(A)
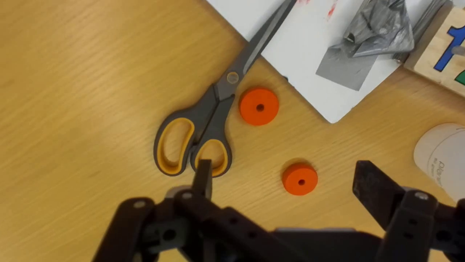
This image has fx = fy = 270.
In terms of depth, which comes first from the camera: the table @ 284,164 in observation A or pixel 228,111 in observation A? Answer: pixel 228,111 in observation A
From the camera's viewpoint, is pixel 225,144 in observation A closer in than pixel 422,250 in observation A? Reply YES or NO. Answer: NO
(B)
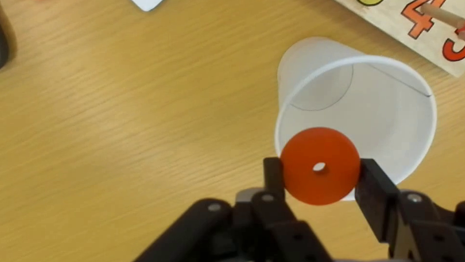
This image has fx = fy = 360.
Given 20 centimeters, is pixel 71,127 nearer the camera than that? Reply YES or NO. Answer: NO
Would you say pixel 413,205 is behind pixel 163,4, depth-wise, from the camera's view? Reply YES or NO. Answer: NO
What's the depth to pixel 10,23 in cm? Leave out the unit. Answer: 26.5
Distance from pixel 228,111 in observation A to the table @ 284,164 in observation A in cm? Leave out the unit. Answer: 8.8
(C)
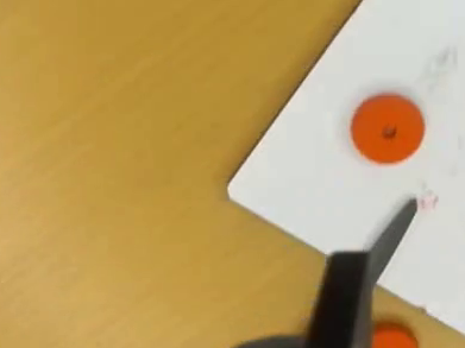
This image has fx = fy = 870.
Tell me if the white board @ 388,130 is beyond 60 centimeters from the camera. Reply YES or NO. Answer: NO
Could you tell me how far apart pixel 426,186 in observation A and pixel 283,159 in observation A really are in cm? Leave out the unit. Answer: 17.4
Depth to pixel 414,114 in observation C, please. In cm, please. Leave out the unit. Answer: 43.2
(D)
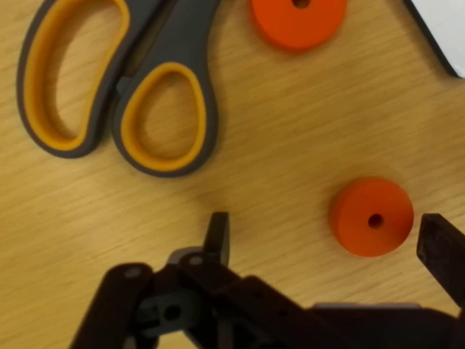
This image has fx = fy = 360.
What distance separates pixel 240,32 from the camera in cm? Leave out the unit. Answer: 13.8
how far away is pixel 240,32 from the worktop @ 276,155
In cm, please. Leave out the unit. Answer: 5.1
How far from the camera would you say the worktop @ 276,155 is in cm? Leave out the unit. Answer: 15.2
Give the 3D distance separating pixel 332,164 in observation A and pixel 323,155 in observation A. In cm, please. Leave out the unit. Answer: 1.5
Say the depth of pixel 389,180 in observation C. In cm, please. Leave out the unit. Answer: 45.1
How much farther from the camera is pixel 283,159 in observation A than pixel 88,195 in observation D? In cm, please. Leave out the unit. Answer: 12.1
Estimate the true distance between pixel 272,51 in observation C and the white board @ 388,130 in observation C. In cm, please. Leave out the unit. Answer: 6.9
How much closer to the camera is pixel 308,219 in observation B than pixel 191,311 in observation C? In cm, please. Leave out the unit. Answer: 14.5
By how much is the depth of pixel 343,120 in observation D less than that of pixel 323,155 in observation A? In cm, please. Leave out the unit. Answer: 13.1
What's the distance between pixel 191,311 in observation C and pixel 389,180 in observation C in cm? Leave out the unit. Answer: 12.8
